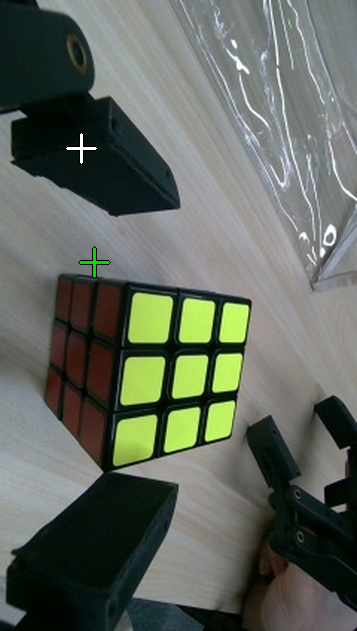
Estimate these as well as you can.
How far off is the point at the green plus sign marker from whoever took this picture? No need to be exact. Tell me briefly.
About 14 cm from the camera.
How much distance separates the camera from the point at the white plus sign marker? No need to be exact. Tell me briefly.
About 6 cm from the camera.
